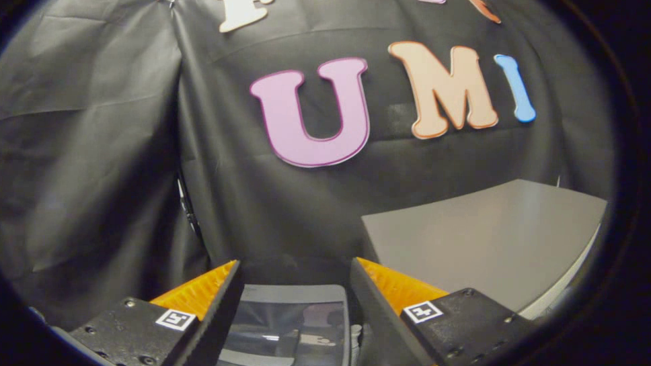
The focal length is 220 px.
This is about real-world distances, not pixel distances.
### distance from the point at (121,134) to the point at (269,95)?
About 35.0 centimeters apart.

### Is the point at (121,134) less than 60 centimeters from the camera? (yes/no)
yes

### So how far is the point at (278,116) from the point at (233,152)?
Just about 12.9 centimeters.

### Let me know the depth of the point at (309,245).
Depth: 43.5 centimeters.

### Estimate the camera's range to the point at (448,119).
Estimated at 37.3 centimeters.

